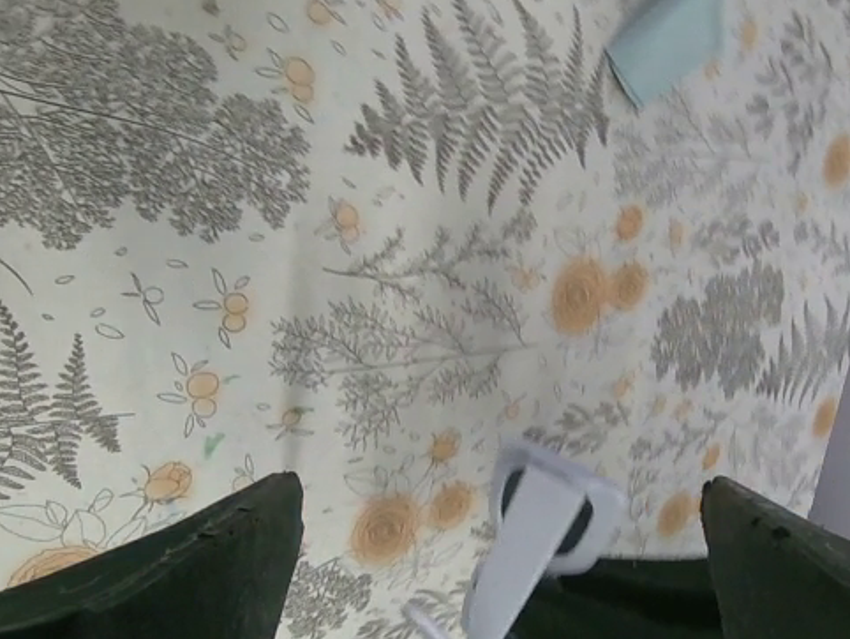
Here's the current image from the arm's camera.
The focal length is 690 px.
### hmm, the small light blue cloth near (674,37)... left of my hand or right?
Right.

### What is the forward (approach-axis) distance from the jaw tips to the small light blue cloth near (674,37) (inches)? A rough figure will do.
12 inches.

